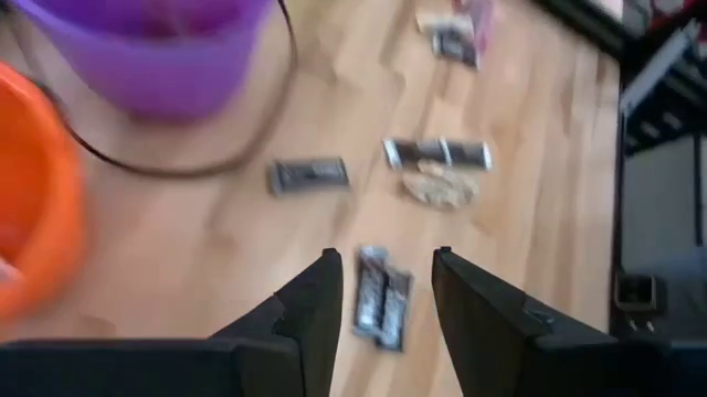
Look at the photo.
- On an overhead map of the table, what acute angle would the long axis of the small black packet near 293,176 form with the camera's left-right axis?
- 13 deg
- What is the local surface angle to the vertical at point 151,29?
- 81 deg
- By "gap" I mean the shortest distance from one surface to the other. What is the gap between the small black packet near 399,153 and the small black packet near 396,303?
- 111 mm
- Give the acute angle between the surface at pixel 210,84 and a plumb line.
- 8 deg
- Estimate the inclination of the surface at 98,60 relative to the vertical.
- 8 deg
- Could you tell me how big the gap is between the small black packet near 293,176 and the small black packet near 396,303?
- 93 mm
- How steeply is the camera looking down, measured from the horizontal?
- 64 deg
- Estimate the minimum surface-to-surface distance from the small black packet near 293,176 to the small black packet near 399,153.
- 57 mm
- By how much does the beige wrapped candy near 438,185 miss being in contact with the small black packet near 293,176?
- 63 mm
